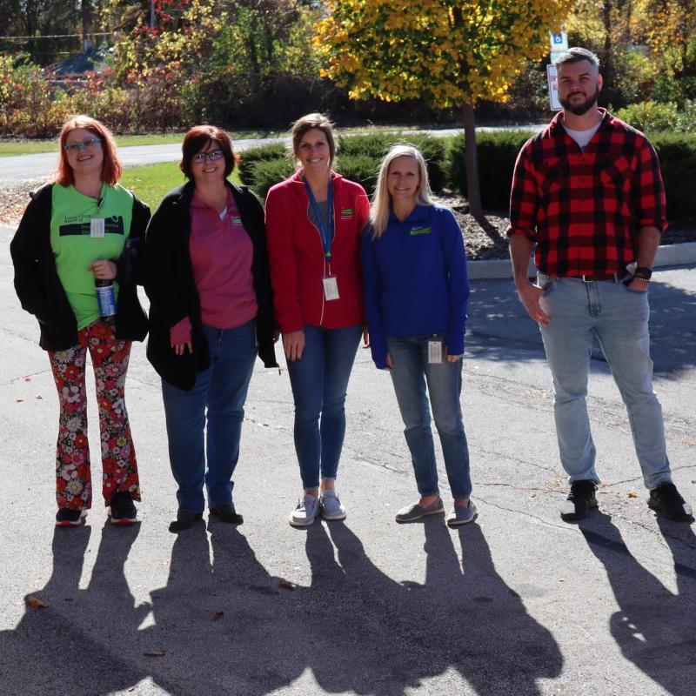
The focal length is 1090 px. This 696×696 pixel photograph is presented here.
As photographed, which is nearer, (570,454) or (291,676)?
(291,676)

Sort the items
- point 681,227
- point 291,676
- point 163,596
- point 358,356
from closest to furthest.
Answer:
point 291,676
point 163,596
point 358,356
point 681,227

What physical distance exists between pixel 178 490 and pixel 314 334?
105 cm

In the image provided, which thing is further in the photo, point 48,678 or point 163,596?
point 163,596

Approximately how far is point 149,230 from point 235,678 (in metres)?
2.12

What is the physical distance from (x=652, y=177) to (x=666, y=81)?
3011cm

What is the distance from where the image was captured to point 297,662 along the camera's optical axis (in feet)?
13.0

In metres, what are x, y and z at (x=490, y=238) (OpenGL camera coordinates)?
(1.73, 1.33, -13.24)

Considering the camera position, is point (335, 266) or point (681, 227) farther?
point (681, 227)

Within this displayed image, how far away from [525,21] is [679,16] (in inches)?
572

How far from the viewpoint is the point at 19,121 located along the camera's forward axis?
3722 cm

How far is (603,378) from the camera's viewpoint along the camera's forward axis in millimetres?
7637

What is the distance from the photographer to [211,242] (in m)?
4.99

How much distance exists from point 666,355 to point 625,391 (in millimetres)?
3233

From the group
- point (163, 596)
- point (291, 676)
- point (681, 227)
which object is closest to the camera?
point (291, 676)

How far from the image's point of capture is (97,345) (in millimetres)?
5242

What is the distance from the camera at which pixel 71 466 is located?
5.36m

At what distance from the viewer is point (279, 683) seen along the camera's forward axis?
12.5 feet

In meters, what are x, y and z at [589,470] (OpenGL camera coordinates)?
(1.18, -0.60, -5.31)

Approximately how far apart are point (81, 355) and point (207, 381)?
2.08ft

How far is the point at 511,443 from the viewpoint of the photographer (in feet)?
21.0

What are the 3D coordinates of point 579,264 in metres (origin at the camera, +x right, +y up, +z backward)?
(1.08, 0.39, -5.05)

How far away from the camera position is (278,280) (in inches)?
198
